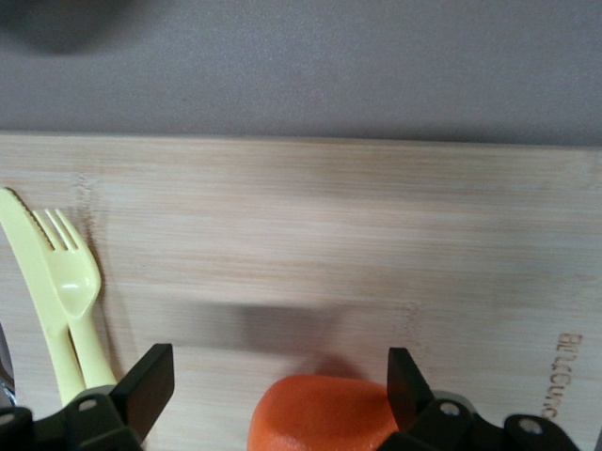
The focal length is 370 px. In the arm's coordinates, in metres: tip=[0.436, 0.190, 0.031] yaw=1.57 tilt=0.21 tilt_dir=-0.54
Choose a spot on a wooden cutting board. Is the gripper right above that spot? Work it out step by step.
Wooden cutting board: pixel (275, 257)
Going straight down, the gripper lands at: (288, 339)
Error right in the picture ~ -0.005 m
Error up in the picture ~ 0.045 m
Picture right, in the arm's axes = (cos(yaw), sin(yaw)) = (cos(1.57), sin(1.57)) = (0.001, 1.000)
Picture up, in the arm's axes = (-sin(yaw), cos(yaw)) = (-1.000, 0.001)
Move = error right * picture right + error up * picture up = -0.005 * (0.001, 1.000) + 0.045 * (-1.000, 0.001) = (-0.045, -0.005) m
Goal = tip + move = (0.436, 0.190) + (-0.045, -0.005) = (0.391, 0.185) m
Length of the move = sqrt((-0.045)**2 + (-0.005)**2) = 0.045 m
Lined up (within 0.02 m)? 0.045 >= 0.02, so no
